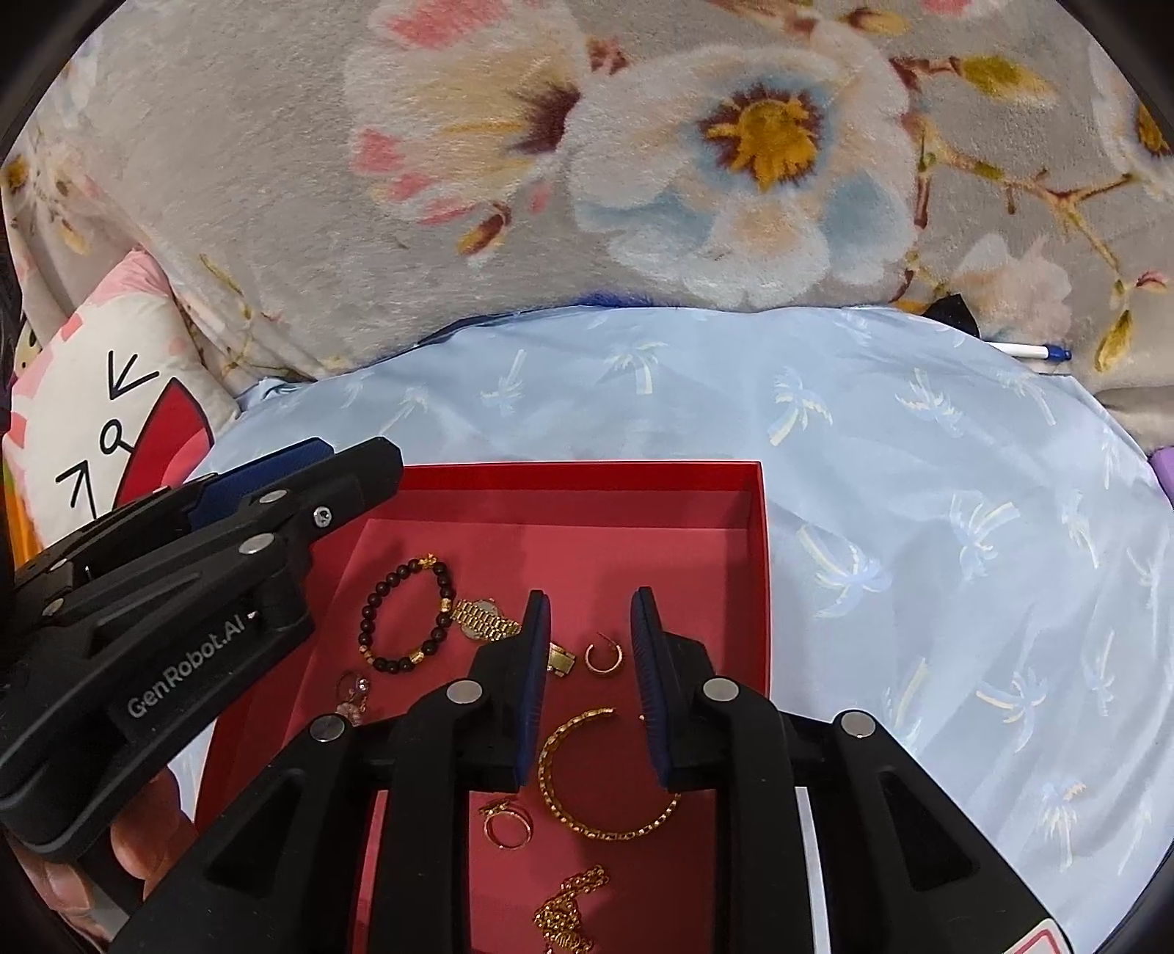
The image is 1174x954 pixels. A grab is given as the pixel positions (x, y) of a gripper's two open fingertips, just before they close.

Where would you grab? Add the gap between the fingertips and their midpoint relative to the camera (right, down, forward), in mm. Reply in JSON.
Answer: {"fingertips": [[533, 822], [589, 789]], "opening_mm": 28, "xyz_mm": [-12, 126, 152]}

